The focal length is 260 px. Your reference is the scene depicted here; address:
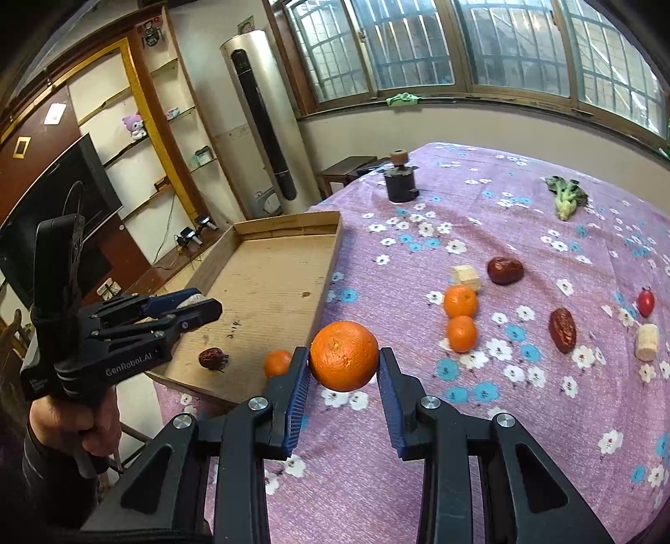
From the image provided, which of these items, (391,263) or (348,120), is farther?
(348,120)

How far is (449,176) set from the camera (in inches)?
19.31

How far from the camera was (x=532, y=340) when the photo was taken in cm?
19.8

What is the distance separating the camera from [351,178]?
4.774 feet

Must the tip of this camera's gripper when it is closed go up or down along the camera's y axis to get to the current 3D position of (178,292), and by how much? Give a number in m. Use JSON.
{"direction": "up", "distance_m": 0.033}

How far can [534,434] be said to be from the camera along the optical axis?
13.8cm

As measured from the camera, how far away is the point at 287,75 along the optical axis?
151.4 cm

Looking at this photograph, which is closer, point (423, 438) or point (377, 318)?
point (423, 438)

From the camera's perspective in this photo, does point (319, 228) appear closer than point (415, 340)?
No

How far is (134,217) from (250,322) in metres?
1.988

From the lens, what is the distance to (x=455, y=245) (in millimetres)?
322

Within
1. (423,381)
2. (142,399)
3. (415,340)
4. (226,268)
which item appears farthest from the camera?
(142,399)

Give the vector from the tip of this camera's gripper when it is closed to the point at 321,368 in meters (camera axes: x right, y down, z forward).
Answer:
(-0.010, -0.001, -0.018)

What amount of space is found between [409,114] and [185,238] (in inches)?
67.27

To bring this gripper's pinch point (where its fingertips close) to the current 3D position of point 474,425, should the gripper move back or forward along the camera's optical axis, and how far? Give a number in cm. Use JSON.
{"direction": "back", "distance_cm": 6.3}

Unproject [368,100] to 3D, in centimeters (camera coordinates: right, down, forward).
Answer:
(18.3, -129.8, 143.3)

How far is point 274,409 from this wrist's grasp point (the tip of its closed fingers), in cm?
5.7

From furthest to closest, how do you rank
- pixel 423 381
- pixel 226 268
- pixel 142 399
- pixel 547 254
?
pixel 142 399 → pixel 226 268 → pixel 547 254 → pixel 423 381

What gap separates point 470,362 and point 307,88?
2290 millimetres

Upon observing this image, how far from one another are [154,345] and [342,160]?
6.130 feet

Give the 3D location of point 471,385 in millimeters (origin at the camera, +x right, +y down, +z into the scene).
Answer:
(111, 83, 191)

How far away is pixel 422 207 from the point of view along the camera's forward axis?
16.20 inches

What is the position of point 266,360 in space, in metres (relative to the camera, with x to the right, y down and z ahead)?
(-0.071, 0.068, 0.231)

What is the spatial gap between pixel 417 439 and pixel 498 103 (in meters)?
1.429

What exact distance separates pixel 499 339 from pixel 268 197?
7.597 feet

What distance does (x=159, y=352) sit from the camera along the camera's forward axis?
0.416 ft

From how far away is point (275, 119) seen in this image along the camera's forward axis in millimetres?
1576
